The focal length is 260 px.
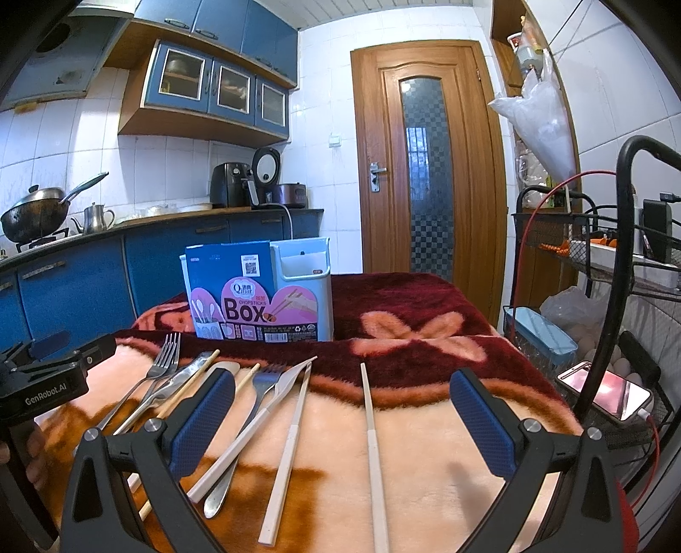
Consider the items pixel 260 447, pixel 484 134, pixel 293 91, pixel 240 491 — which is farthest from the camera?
pixel 293 91

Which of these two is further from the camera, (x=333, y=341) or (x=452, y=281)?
(x=452, y=281)

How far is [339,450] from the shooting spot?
0.142 metres

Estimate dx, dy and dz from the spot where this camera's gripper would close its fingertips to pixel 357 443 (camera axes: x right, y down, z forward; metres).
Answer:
(0.009, 0.058, 0.018)

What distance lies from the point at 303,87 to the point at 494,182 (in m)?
1.422

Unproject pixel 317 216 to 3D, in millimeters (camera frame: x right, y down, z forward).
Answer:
(-153, -514, 1641)

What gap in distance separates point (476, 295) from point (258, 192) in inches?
55.63

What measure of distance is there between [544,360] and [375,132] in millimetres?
1484

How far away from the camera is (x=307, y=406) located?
7.32 inches

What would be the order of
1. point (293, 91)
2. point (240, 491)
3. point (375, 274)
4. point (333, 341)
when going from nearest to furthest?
point (240, 491), point (333, 341), point (375, 274), point (293, 91)

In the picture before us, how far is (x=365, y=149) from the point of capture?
4.553 ft

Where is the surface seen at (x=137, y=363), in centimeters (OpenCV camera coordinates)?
(-24.2, 8.1, 23.3)

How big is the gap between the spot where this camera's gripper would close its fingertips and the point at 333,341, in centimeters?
15.8

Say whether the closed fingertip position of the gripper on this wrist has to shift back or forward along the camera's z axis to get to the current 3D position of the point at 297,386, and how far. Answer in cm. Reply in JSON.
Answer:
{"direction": "forward", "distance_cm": 7.9}

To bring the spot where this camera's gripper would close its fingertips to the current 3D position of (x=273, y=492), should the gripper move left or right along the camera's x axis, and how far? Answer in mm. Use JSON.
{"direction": "left", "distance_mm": 37}

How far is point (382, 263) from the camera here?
1560 mm

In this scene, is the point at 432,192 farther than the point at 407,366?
Yes

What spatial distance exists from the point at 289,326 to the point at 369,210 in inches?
52.80

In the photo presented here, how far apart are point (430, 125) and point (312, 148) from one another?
0.777 meters

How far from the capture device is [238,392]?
0.199 m

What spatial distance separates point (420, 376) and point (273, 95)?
6.072 ft

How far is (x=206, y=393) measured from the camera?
0.273 ft

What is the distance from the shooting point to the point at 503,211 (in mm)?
1197

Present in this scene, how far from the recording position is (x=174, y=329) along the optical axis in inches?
14.39

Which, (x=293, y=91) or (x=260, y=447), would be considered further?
(x=293, y=91)

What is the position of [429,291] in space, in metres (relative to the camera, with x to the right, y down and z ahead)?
(0.155, -0.008, 0.441)

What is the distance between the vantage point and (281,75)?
1.223 m
